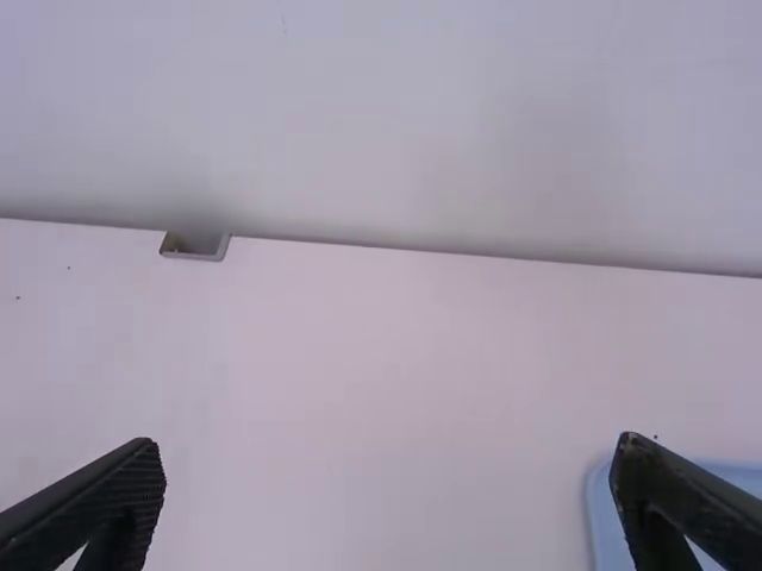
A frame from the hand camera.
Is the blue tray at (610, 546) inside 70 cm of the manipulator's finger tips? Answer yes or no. yes
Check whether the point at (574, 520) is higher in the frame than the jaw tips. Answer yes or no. no
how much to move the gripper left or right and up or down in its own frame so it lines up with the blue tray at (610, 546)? right 15.3 cm, down 22.1 cm
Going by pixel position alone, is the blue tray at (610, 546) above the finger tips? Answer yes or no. no
